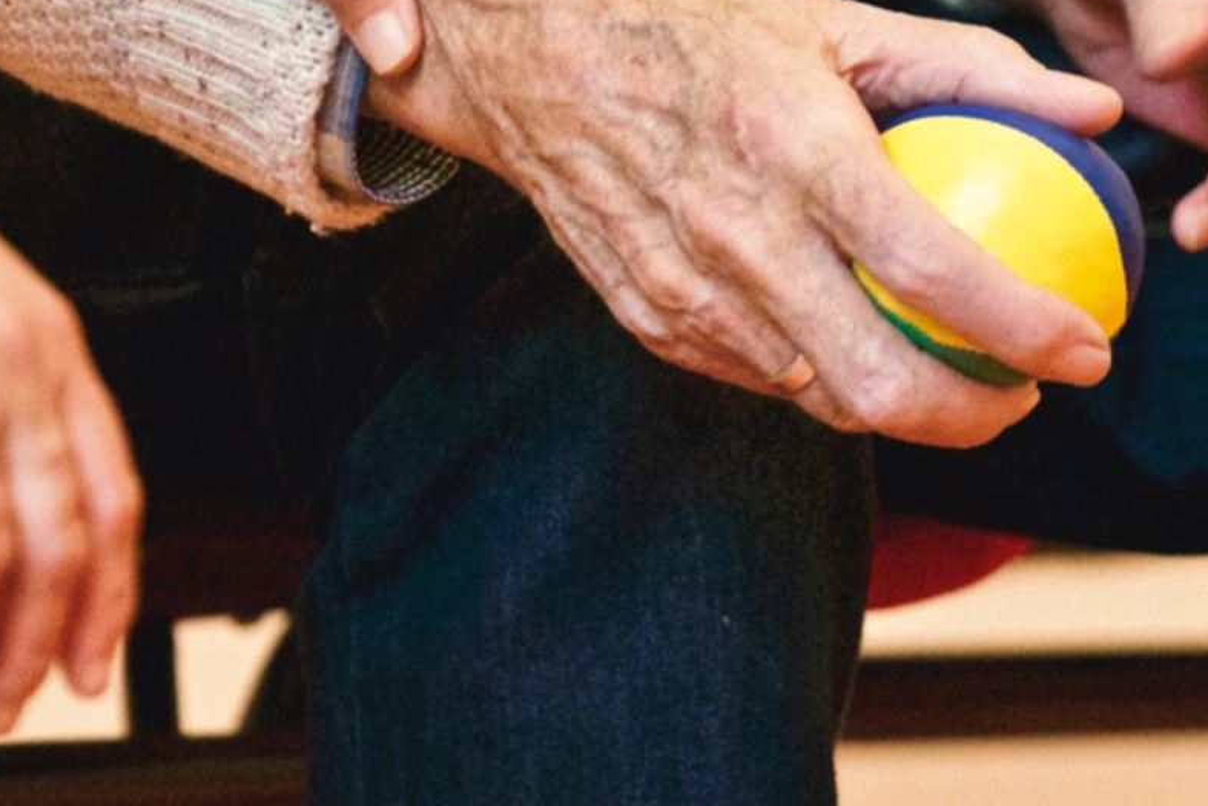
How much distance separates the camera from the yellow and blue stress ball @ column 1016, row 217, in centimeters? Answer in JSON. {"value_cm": 64.5}
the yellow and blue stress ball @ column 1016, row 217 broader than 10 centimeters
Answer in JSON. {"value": false}
